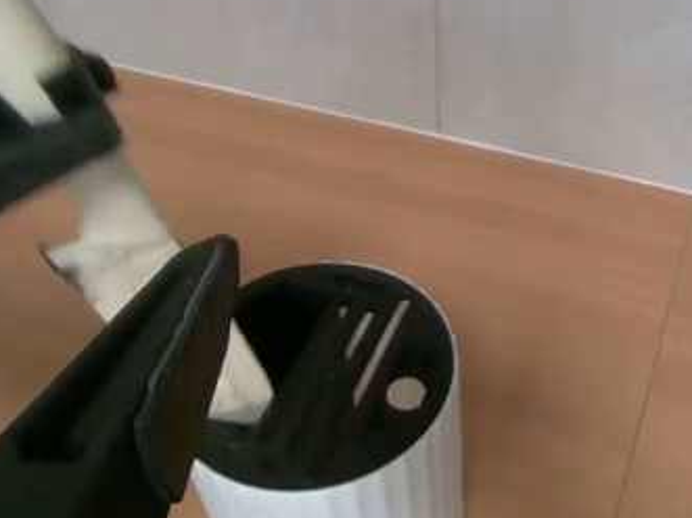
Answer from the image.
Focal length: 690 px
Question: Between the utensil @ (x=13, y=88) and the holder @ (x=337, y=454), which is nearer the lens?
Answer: The utensil

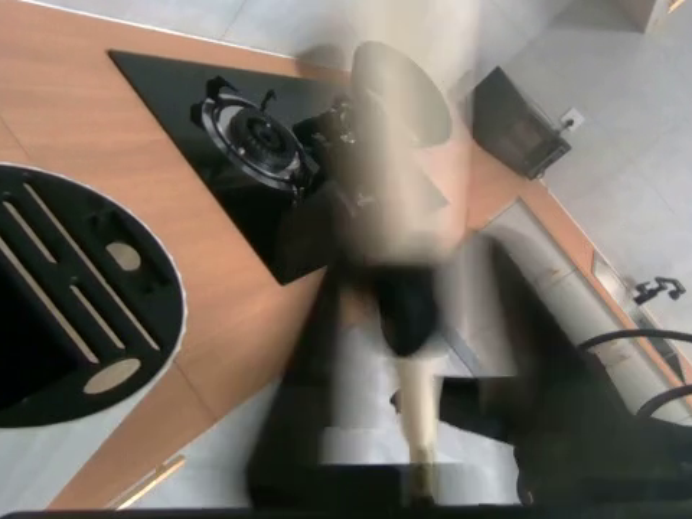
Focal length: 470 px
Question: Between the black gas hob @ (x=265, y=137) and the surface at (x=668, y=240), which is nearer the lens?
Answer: The black gas hob @ (x=265, y=137)

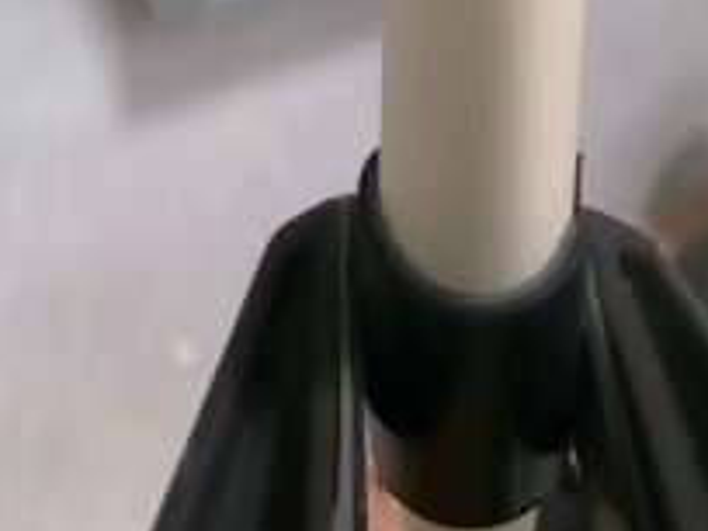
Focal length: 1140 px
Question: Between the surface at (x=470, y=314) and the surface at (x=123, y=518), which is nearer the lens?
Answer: The surface at (x=470, y=314)

